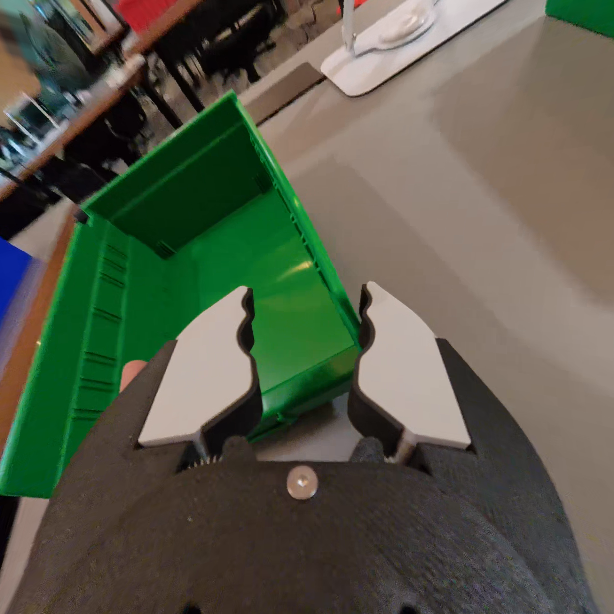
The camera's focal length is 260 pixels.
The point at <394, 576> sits 3.9 cm from the camera.
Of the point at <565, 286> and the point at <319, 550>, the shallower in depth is the point at <319, 550>.
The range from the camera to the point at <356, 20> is 45.5 cm.
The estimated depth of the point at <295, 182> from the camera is 32.2 cm.
